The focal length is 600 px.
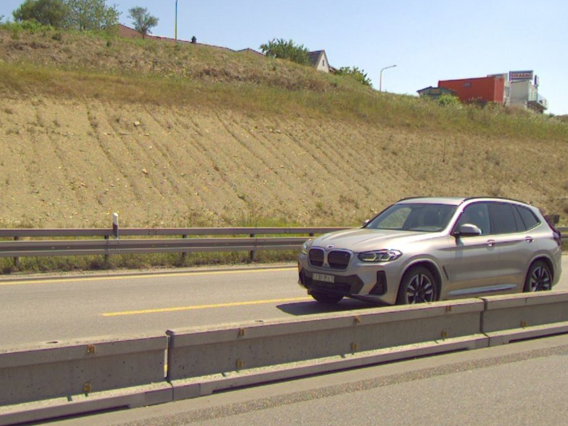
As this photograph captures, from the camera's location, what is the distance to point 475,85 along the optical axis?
68252 mm

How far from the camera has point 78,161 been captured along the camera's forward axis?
19096mm

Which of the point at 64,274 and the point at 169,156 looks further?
the point at 169,156

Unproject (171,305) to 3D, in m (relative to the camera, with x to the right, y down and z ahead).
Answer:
(-1.60, 1.27, 8.41)

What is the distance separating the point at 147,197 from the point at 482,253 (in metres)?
12.1

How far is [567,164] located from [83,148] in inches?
1339

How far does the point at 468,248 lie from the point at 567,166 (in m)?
37.1

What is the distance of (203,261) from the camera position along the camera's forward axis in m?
14.0

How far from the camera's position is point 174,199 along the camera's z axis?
19.6 metres

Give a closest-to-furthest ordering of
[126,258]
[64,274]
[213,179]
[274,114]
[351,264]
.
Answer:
[351,264], [64,274], [126,258], [213,179], [274,114]

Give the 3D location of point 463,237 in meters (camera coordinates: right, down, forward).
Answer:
(2.54, 0.33, 9.32)

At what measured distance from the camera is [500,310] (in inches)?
296

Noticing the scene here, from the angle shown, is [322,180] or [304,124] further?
[304,124]

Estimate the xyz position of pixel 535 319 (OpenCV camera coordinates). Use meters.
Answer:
(2.97, 1.23, 7.91)

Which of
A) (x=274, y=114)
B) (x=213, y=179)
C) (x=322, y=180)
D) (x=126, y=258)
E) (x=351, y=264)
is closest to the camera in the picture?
(x=351, y=264)

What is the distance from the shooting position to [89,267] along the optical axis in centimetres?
1225

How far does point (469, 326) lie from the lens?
715 centimetres

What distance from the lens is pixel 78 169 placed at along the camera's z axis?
18.7 m

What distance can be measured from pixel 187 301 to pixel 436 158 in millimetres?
26884

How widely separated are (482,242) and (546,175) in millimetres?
32198

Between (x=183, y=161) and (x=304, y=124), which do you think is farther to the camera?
(x=304, y=124)

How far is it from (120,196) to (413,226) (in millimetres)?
11115

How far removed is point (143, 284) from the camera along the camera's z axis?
1044 centimetres
